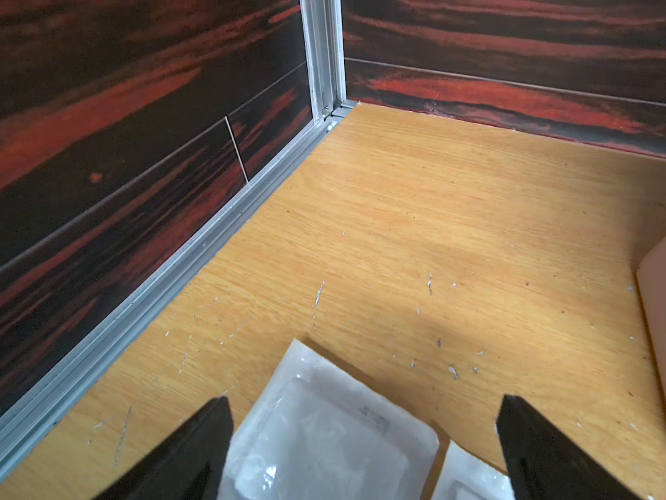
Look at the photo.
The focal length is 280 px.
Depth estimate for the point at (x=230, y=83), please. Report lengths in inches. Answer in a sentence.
Measured from the camera, the point at (x=230, y=83) is 12.3 in away.

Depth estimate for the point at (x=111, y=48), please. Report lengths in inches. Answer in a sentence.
Measured from the camera, the point at (x=111, y=48) is 8.5 in away.

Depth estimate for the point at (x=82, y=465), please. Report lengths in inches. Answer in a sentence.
Measured from the camera, the point at (x=82, y=465) is 6.3 in away.

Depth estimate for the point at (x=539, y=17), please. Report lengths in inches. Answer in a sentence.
Measured from the camera, the point at (x=539, y=17) is 11.0 in away.

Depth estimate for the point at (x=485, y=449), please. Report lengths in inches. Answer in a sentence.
Measured from the camera, the point at (x=485, y=449) is 5.5 in away.

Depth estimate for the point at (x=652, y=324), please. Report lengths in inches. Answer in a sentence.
Measured from the camera, the point at (x=652, y=324) is 6.6 in away.

